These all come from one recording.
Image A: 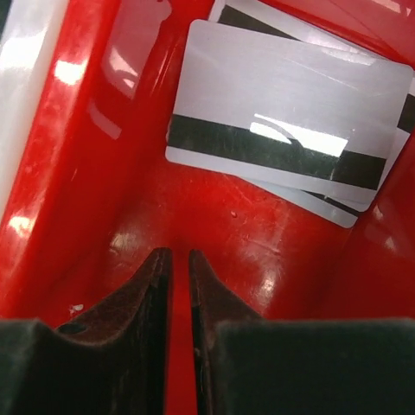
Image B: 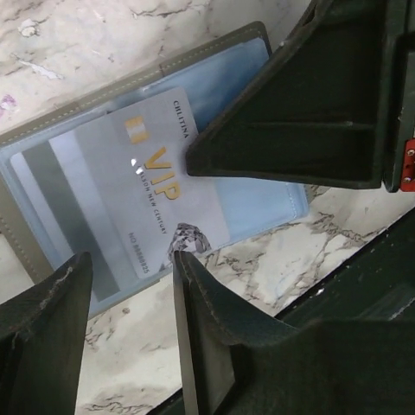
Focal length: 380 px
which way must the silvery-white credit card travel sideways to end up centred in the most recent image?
Right.
